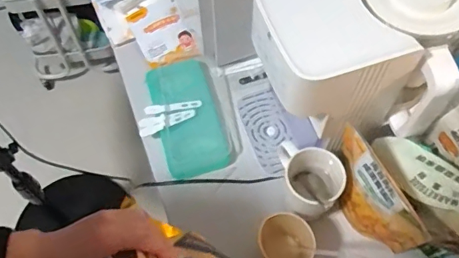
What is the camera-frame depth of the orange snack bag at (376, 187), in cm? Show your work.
Edges: (344, 128), (425, 244)
True size across the view ≈ 18.9 cm
Size in pixels = √((425 − 344)² + (244 − 128)²) = 141 px
Focal length ≈ 460 px
Depth = focal length × true size / size in pixels = 460 × 18.9 / 141 = 61.7 cm
